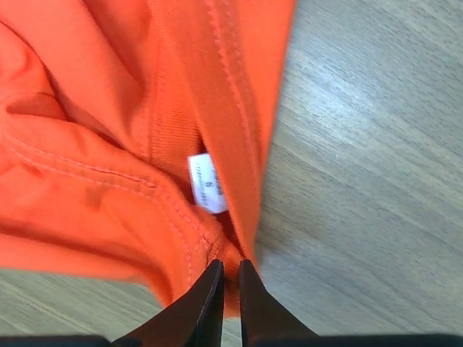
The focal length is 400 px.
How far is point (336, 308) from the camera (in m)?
0.20
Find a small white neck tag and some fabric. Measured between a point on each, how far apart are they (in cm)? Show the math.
Small white neck tag: at (206, 187), depth ≈ 16.8 cm
Fabric: at (77, 87), depth ≈ 16.4 cm
Gap in the image plane ≈ 6.8 cm
Depth gap = 16.8 - 16.4 = 0.4 cm
Distance = √(gap in the image plane² + depth gap²) = √(6.8² + 0.4²) = 6.8 cm
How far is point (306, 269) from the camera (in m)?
0.20
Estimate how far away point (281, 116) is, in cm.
17.5
